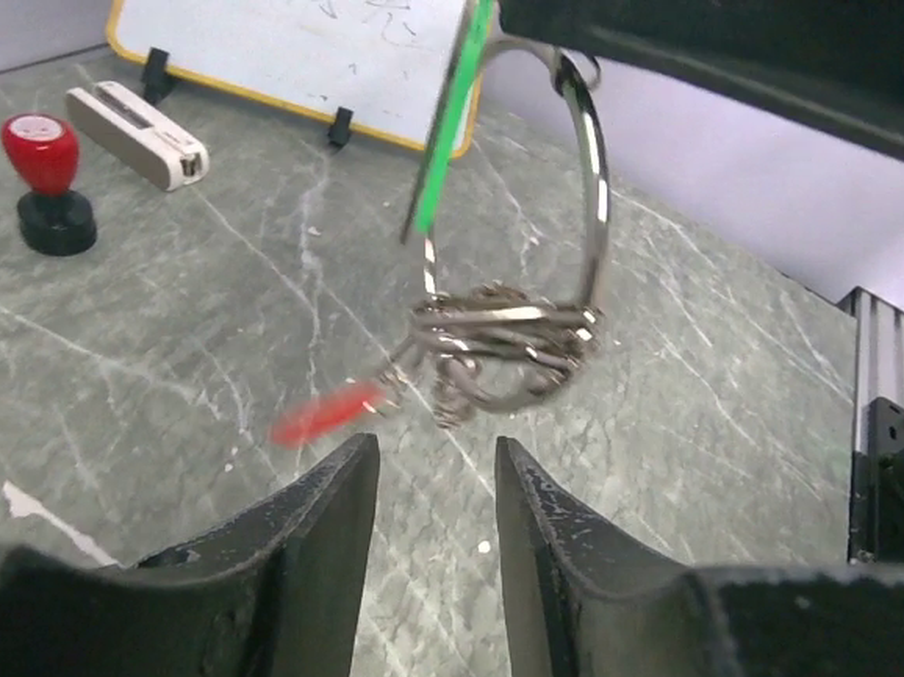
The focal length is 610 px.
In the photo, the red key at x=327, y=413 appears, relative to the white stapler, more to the right.
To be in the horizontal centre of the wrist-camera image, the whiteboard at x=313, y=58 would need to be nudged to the right.
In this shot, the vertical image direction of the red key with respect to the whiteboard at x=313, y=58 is down.
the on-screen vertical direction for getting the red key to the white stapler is up
